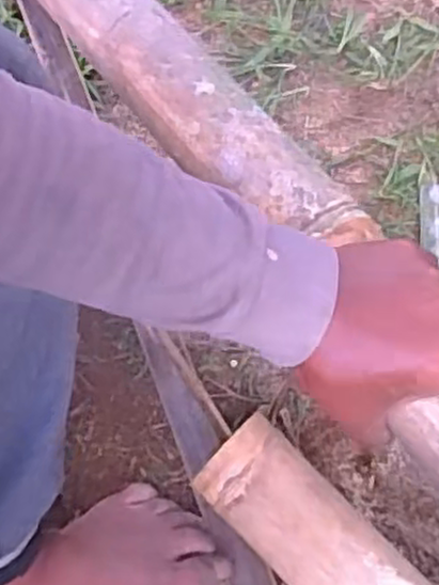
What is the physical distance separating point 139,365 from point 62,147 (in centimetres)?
36.6

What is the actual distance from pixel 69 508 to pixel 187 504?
0.095 metres

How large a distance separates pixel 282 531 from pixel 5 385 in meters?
0.210

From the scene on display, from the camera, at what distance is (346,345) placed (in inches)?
16.31

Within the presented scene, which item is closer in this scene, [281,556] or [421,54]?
[281,556]

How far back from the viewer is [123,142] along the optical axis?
0.358m

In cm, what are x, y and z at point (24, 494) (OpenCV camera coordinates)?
(-12.6, 12.8, 50.2)

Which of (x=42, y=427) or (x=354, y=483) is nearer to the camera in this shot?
(x=42, y=427)

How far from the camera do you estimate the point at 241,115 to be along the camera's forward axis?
0.505 metres

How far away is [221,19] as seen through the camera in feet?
2.729

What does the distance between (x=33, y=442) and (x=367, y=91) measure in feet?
1.652

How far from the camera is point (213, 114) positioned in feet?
1.660

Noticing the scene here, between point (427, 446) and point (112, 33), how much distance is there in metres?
0.355

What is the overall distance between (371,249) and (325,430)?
255 mm

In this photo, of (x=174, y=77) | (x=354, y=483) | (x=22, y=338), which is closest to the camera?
(x=22, y=338)

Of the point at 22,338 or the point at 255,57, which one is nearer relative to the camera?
the point at 22,338

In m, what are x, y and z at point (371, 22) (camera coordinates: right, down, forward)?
(0.167, -0.297, 0.814)

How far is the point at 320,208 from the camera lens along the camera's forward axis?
0.468 m

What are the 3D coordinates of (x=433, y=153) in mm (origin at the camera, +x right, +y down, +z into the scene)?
(211, -139, 748)

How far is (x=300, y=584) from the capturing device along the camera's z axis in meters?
0.531

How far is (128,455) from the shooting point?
651 mm

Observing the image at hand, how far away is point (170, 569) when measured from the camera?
0.580 metres

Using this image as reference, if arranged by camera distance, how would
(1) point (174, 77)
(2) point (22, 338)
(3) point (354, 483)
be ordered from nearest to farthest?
(2) point (22, 338) → (1) point (174, 77) → (3) point (354, 483)
